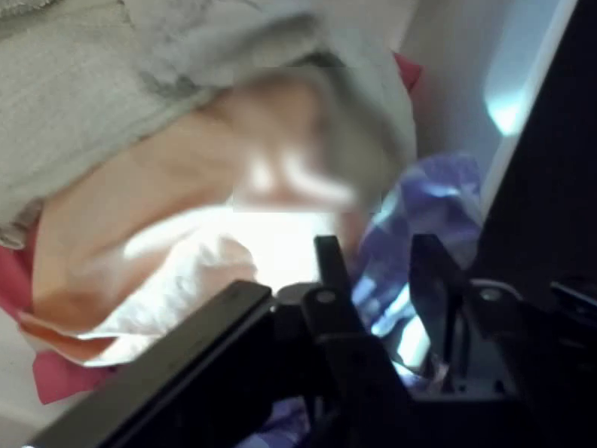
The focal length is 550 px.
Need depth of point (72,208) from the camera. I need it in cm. 24.5 cm
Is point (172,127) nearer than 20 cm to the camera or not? No
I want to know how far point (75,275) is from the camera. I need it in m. 0.244 m
